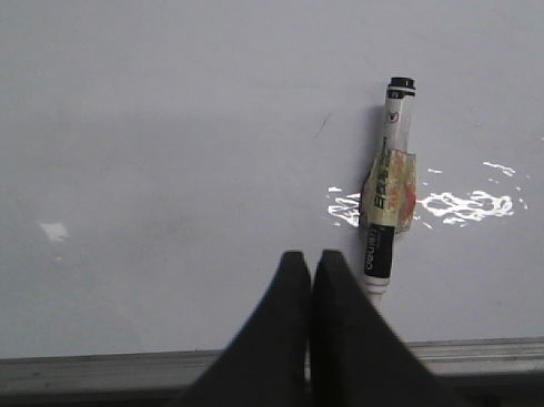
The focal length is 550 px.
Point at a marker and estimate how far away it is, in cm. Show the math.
Position in the image: (385, 190)
Endpoints: (368, 187), (406, 193)
Size in pixels = √((406 - 368)² + (193 - 187)²) = 38 px
Physical size ≈ 2.0 cm
Distance = focal length · physical size / size in pixels = 550 · 2.0 / 38 = 28.9 cm
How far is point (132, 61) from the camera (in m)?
0.31
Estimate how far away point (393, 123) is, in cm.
28.5
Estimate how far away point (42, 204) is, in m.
0.31
